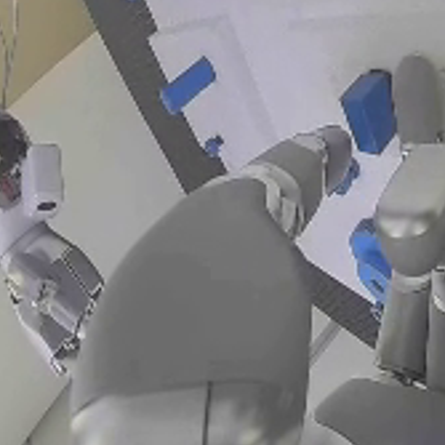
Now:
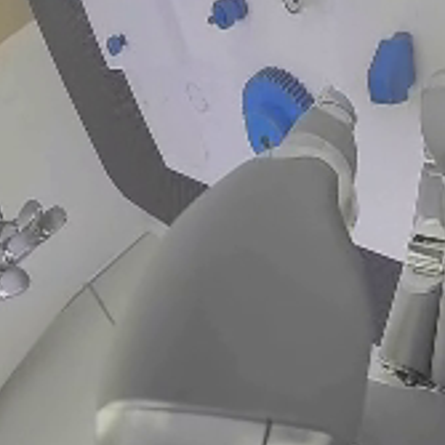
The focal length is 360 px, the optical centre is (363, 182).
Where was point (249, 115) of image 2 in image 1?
[356, 259]
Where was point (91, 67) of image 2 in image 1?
[176, 122]
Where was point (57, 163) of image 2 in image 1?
[129, 163]
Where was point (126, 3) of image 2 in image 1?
[224, 117]
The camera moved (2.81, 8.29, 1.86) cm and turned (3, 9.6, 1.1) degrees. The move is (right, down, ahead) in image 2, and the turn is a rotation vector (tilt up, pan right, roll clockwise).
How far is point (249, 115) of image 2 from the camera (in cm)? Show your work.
In image 1: (356, 259)
Lens distortion: too large to triangulate
Depth ≈ 20.5 cm
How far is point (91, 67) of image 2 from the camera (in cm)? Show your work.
In image 1: (176, 122)
Lens distortion: too large to triangulate
Depth ≈ 38.4 cm
